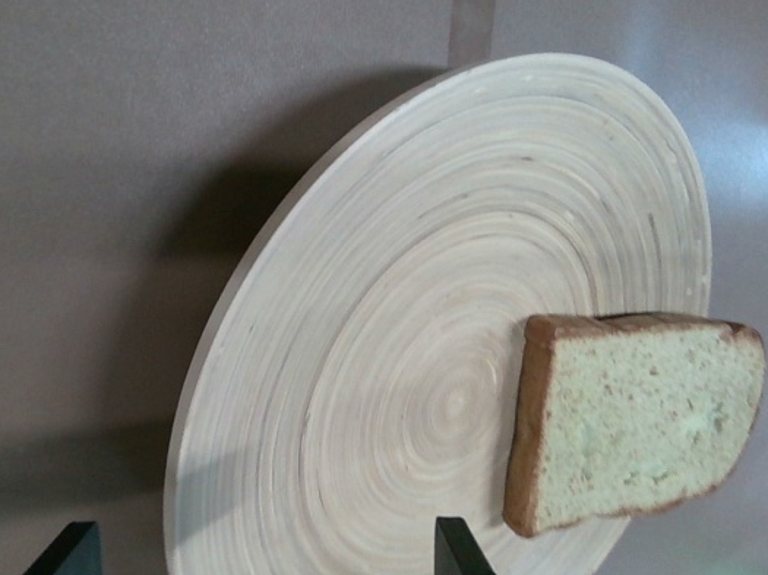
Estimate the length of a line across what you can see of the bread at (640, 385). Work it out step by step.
Physical span ≈ 10.9 cm
Edge pixels: (624, 514), (649, 315)
Apparent span = √((649 − 624)² + (514 − 315)²) = 201 px
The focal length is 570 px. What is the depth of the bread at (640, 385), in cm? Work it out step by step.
Depth = focal length × physical span ÷ apparent span = 570 × 10.9 ÷ 201 = 30.9 cm
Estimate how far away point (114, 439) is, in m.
0.197
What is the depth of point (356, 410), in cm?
23.4
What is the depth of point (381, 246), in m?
0.204
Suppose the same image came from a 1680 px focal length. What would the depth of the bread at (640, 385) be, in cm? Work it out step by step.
Depth = focal length × physical span ÷ apparent span = 1680 × 10.9 ÷ 201 = 91.1 cm
